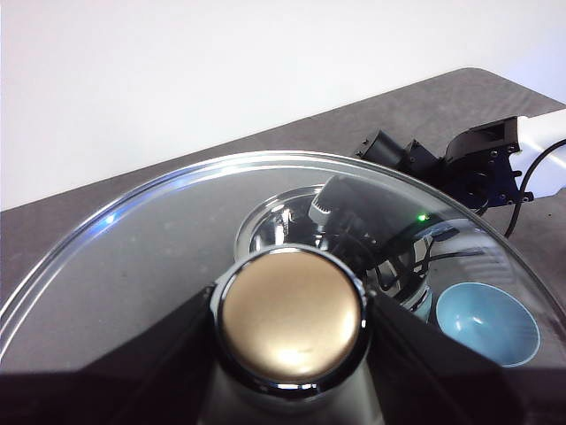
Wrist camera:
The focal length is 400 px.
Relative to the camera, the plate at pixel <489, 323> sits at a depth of 502 millimetres.
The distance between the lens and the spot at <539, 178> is 380 millimetres.
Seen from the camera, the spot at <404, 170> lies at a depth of 426 millimetres.
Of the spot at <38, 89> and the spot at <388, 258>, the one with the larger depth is the spot at <38, 89>.
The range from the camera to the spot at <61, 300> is 172 millimetres.
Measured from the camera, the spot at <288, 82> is 921 millimetres away.
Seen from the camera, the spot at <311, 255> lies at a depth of 114 millimetres.
